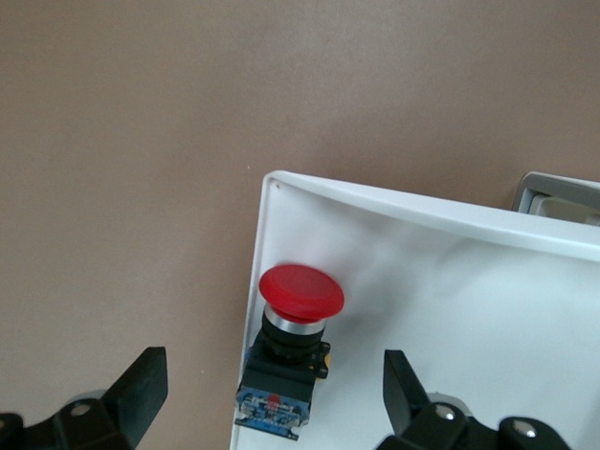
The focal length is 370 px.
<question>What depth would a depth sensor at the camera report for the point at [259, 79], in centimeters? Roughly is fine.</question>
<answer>30cm</answer>
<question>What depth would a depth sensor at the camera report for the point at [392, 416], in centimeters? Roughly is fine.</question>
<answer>13cm</answer>
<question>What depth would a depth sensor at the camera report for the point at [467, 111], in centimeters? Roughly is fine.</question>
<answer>29cm</answer>
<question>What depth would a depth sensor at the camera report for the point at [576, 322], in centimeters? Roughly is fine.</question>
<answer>16cm</answer>
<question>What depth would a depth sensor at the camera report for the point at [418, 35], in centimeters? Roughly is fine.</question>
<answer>28cm</answer>
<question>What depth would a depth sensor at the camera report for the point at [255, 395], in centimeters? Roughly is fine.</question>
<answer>16cm</answer>
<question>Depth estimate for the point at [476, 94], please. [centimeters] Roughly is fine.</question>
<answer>28cm</answer>
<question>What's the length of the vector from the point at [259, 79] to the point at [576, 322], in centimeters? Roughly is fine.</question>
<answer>26cm</answer>
